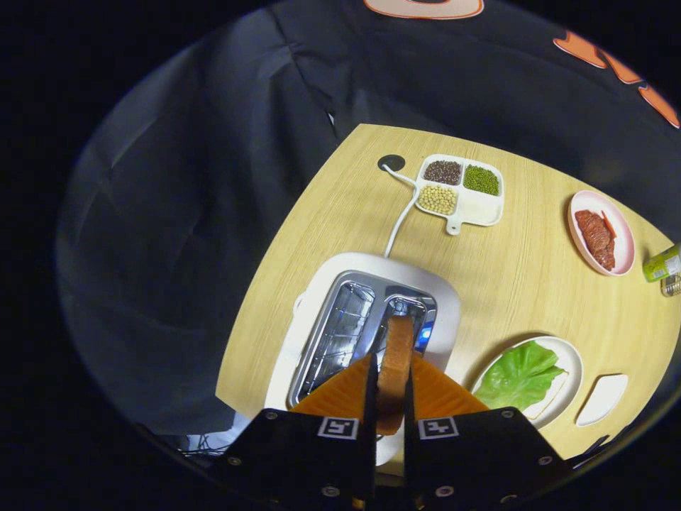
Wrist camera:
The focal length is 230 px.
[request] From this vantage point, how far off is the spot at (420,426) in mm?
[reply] 57
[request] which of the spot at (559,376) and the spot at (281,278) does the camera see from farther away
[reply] spot at (281,278)
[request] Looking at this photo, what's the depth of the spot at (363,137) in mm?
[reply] 502
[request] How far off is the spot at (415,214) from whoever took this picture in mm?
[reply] 372
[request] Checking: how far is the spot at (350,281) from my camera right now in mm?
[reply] 178
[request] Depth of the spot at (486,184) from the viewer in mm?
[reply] 341
